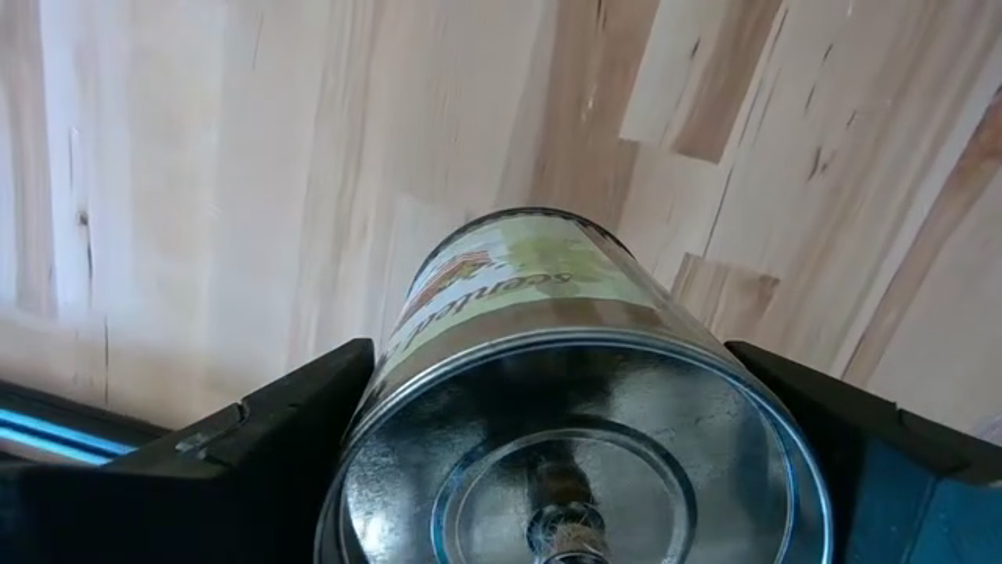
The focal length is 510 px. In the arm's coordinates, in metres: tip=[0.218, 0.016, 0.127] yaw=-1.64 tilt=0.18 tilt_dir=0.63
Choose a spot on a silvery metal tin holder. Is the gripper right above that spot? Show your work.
Silvery metal tin holder: pixel (569, 437)
Where the gripper would land: (552, 374)
Gap right in the image ≈ 0.004 m
Gap up in the image ≈ 0.003 m
Image right, in the arm's axes = (cos(yaw), sin(yaw)) = (cos(-1.64), sin(-1.64)) = (-0.069, -0.998)
Image up, in the arm's axes = (-sin(yaw), cos(yaw)) = (0.998, -0.069)
Move = gap right × image right + gap up × image up = 0.004 × (-0.069, -0.998) + 0.003 × (0.998, -0.069) = (0.003, -0.004) m
Goal = tip + move = (0.218, 0.016) + (0.003, -0.004) = (0.221, 0.012) m
Length of the move = √(0.003² + (-0.004)²) = 0.005 m
Lined up (within 0.02 m)? 0.005 < 0.02, so yes
